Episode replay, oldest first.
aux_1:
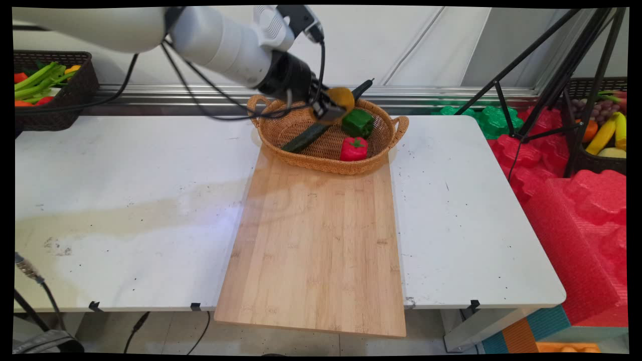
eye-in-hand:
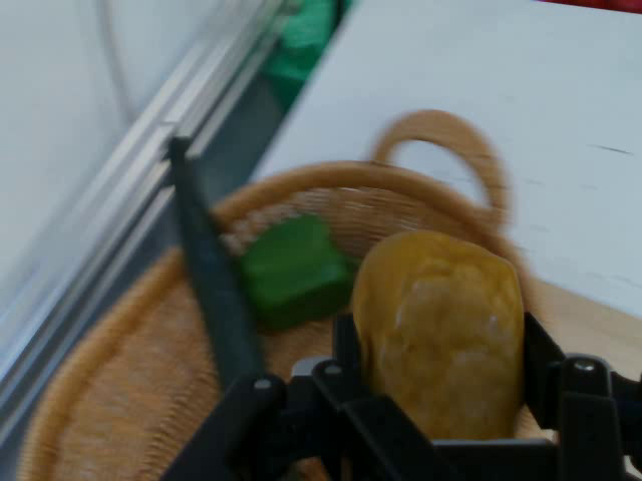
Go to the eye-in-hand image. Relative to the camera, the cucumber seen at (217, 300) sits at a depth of 40.4 centimetres.
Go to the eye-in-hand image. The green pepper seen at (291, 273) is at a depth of 42.1 centimetres.
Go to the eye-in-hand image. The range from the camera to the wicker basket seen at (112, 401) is 42.7 centimetres.
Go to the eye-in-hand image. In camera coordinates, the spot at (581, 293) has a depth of 45.1 centimetres.
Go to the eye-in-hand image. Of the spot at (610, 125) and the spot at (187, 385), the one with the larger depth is the spot at (610, 125).
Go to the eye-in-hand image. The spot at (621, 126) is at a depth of 52.3 centimetres.
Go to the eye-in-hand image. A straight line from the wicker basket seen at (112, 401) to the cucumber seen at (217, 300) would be 10.9 centimetres long.
